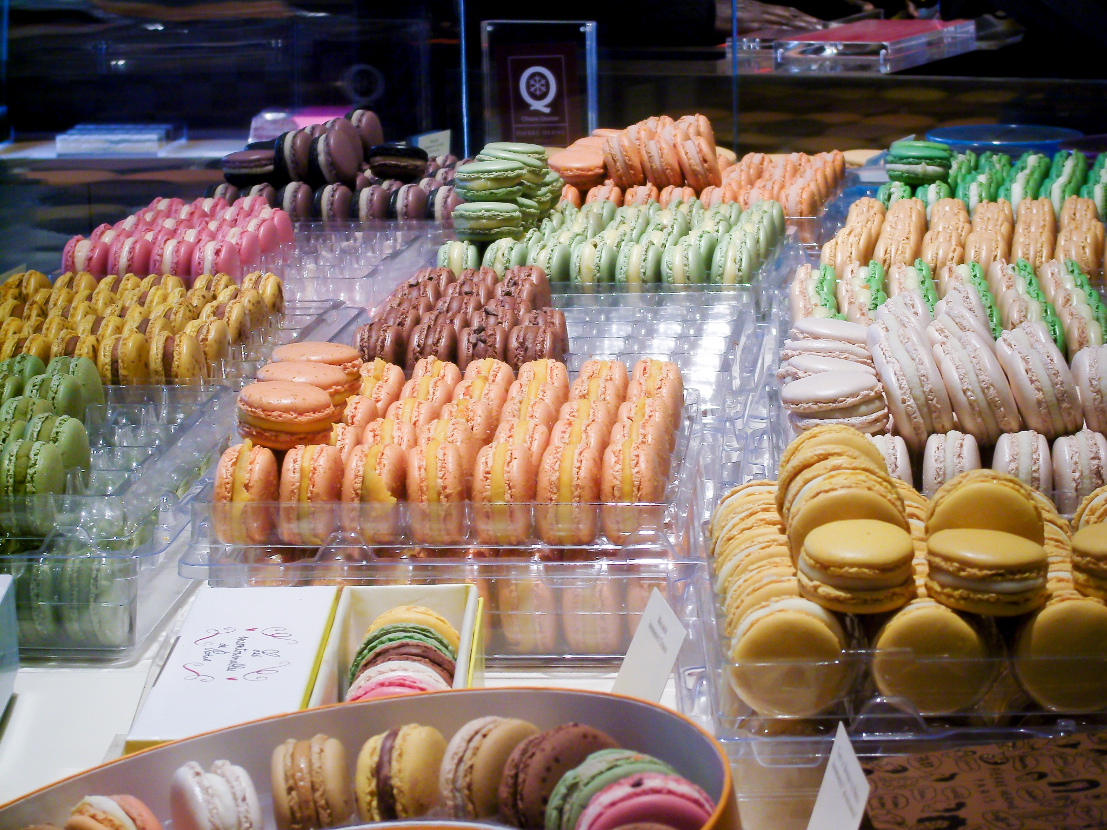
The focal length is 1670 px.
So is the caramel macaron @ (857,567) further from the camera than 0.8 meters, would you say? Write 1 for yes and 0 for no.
0

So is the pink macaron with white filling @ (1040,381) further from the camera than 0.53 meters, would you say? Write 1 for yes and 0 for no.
1

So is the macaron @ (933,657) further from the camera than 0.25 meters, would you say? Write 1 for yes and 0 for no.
1

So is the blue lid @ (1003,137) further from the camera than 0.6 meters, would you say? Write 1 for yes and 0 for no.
1

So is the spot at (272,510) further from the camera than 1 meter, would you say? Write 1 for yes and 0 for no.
0

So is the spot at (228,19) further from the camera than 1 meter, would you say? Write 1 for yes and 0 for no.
1

